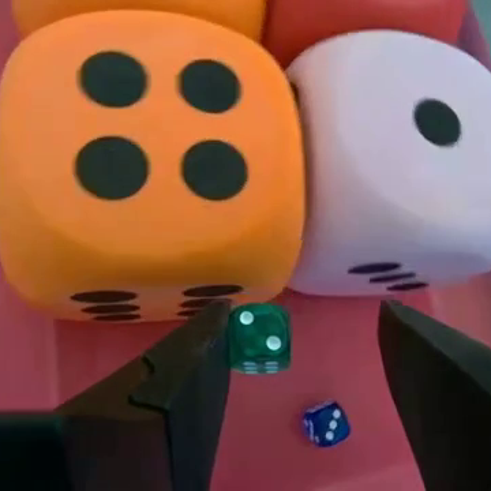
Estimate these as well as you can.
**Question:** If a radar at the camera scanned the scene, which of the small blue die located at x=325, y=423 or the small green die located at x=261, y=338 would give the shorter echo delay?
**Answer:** the small green die

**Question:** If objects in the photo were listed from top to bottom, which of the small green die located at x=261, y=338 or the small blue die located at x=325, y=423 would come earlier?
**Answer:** the small green die

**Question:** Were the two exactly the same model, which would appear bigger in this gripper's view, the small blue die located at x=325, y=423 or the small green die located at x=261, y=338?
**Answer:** the small green die

